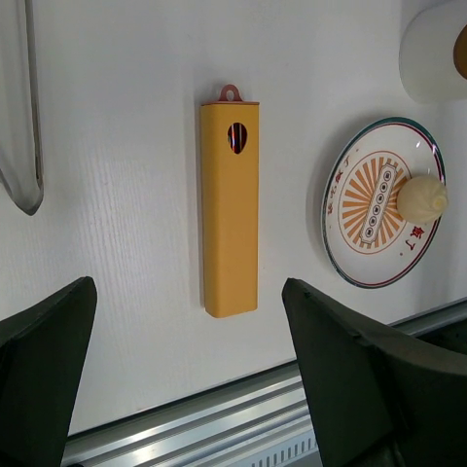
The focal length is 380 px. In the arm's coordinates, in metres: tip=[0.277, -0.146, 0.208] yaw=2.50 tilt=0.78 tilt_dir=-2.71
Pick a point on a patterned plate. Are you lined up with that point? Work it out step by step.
Patterned plate: at (374, 247)
Where the gripper would land if lowered straight down: (97, 216)
Offset right in the picture ≈ 0.333 m
Offset up in the picture ≈ -0.055 m
Picture right, in the arm's axes = (cos(yaw), sin(yaw)) = (cos(2.50), sin(2.50)) = (-0.801, 0.598)
Picture up, in the arm's axes = (-sin(yaw), cos(yaw)) = (-0.598, -0.801)
Move = offset right × picture right + offset up × picture up = 0.333 × (-0.801, 0.598) + (-0.055) × (-0.598, -0.801) = (-0.234, 0.243) m
New position = tip + move = (0.277, -0.146) + (-0.234, 0.243) = (0.043, 0.097) m
Distance to move = √((-0.234)² + 0.243²) = 0.337 m
Lined up (within 0.02 m)? 0.337 ≥ 0.02, so no
